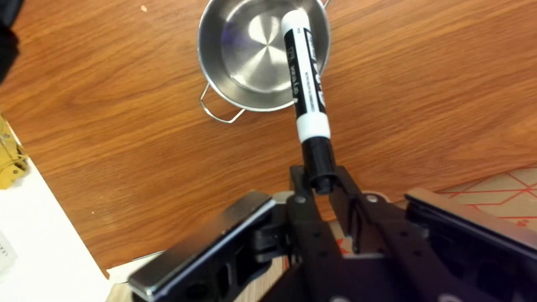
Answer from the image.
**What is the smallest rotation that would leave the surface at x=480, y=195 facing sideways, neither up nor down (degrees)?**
About 13°.

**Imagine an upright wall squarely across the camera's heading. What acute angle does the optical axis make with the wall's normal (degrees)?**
About 71°.

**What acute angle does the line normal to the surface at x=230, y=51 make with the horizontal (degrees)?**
About 81°.

